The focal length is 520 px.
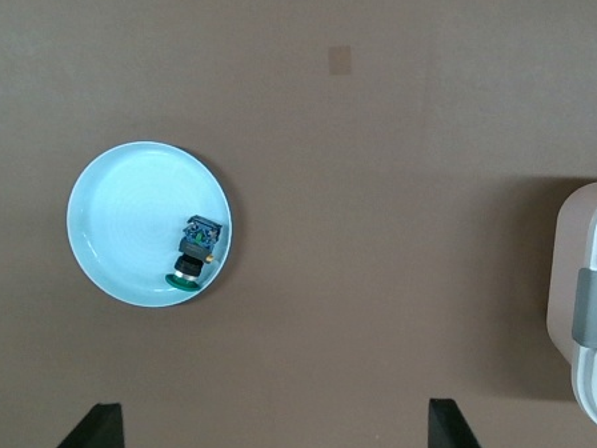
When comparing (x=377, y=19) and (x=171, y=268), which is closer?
(x=377, y=19)

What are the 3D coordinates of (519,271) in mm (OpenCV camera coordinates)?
(246, 53, 569)

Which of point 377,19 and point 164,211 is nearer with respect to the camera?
point 377,19

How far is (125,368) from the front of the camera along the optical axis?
624 millimetres

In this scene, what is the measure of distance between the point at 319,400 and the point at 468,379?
17.5cm

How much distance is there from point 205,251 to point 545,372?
40.9 centimetres

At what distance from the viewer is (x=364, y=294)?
0.587 meters

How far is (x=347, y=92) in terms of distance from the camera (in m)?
0.555

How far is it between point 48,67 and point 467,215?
493 mm

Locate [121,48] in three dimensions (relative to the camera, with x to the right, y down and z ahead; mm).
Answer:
(-194, -193, 568)

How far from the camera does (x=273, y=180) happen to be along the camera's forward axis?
57.6 centimetres

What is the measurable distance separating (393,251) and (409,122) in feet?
0.470

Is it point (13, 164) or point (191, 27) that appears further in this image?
point (13, 164)

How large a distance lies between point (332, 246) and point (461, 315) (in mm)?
167

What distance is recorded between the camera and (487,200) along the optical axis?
22.05 inches

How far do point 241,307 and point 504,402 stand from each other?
323 mm

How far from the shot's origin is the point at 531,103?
0.541 m

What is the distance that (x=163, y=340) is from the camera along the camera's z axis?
0.615 meters

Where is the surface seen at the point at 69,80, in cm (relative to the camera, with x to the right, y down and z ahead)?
(-25.5, -16.0, 57.7)

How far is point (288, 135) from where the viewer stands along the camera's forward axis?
1.861 ft

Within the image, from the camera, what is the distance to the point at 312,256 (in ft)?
1.920
